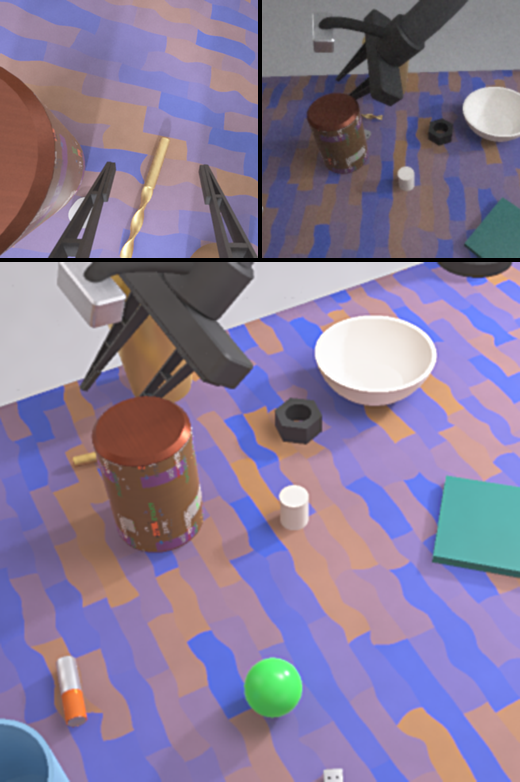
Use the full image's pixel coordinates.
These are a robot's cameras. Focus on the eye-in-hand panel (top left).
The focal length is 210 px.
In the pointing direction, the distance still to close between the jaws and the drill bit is 2.6 centimetres.
